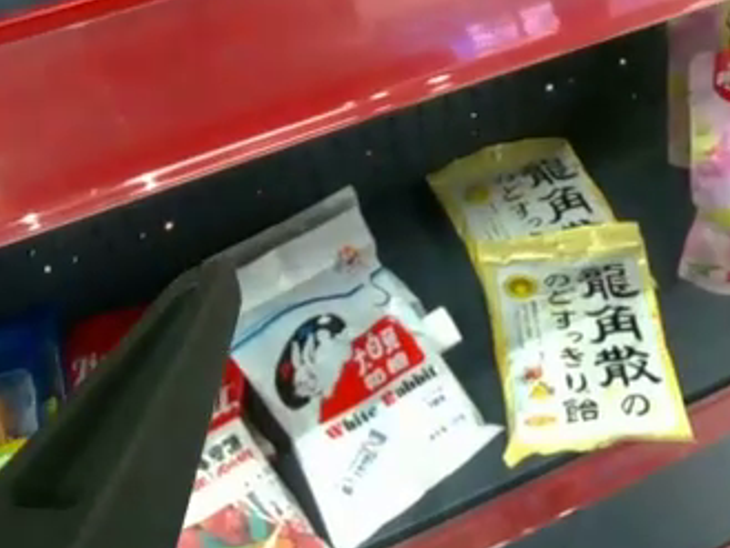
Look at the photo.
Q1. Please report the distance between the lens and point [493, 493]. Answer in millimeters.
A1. About 493 millimeters from the camera.

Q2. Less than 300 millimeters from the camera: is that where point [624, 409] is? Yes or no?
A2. No

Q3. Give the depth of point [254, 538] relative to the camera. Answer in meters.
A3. That's 0.480 meters.

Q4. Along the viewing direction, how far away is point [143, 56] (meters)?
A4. I'd say 0.158 meters.

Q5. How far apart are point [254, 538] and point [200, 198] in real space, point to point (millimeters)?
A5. Somewhere around 262 millimeters.

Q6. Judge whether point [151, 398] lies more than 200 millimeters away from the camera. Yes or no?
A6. No

